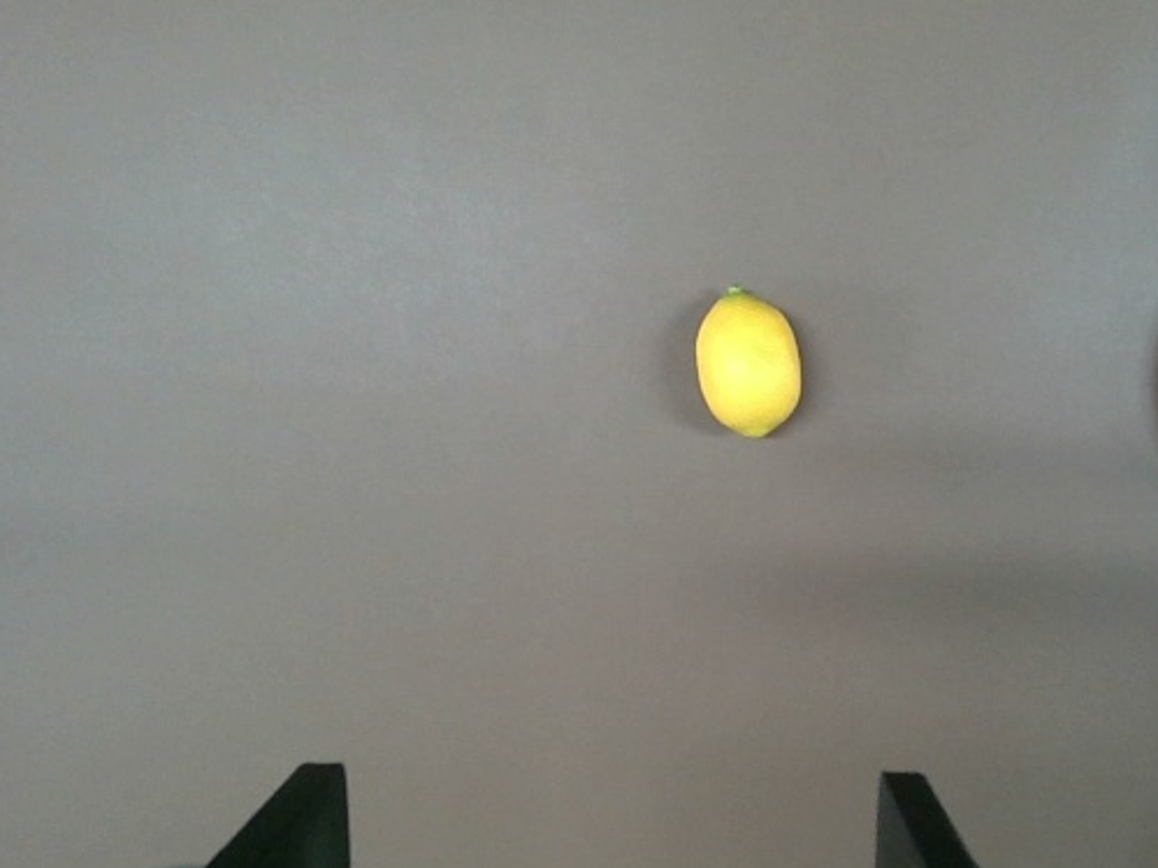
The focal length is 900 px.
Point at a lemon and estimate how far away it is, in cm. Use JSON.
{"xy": [748, 360], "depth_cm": 53.0}
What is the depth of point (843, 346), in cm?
58.5
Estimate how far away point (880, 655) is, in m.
0.617
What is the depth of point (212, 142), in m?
0.573
